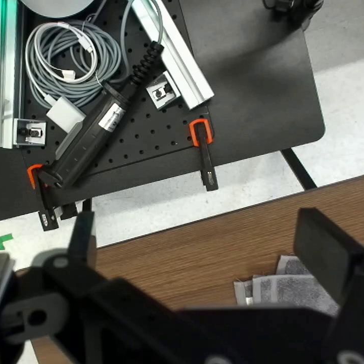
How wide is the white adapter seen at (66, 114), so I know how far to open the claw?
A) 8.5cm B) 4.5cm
B) 4.5cm
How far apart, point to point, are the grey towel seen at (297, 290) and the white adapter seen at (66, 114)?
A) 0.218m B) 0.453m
B) 0.453m
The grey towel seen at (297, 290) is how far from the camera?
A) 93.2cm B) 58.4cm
B) 58.4cm
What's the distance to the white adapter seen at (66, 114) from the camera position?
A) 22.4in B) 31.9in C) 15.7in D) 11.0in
A) 22.4in
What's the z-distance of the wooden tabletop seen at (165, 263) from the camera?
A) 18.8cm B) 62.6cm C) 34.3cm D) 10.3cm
B) 62.6cm
